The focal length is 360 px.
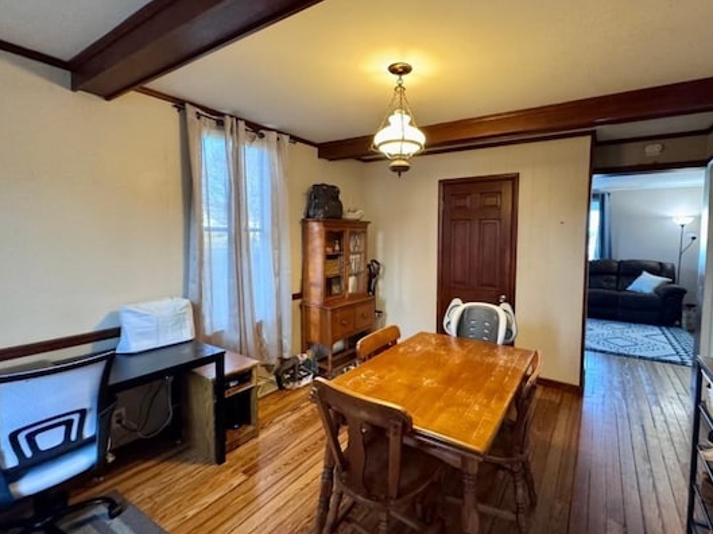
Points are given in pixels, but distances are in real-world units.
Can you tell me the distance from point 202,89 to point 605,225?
752cm

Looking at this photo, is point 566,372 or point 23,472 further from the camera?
point 566,372

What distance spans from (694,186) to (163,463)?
868cm

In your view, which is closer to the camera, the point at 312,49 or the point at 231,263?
the point at 312,49

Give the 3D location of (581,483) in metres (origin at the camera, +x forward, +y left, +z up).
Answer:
(2.09, -1.36, -1.30)

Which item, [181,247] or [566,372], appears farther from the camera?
[566,372]

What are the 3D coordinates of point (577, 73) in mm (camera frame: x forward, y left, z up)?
(2034, -1338, 1167)

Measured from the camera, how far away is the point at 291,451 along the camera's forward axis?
8.34 feet

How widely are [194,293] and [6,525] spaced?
4.86ft

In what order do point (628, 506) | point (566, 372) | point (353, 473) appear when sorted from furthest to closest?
point (566, 372), point (628, 506), point (353, 473)

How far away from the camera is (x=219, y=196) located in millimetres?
2965

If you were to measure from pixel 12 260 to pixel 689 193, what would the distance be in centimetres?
908

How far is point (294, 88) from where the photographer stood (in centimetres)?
245

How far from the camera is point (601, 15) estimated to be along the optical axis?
148 cm

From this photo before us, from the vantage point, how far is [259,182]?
331cm

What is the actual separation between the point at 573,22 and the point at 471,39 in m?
0.46

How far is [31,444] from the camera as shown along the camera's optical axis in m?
1.63

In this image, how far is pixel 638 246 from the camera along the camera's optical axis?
6.76 meters

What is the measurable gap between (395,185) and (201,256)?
2.39 m

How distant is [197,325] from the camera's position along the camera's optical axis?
2.92 m

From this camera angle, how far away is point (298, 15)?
163 cm

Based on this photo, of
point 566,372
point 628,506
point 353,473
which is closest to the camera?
point 353,473

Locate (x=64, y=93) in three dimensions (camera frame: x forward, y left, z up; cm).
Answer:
(223, 169, 101)
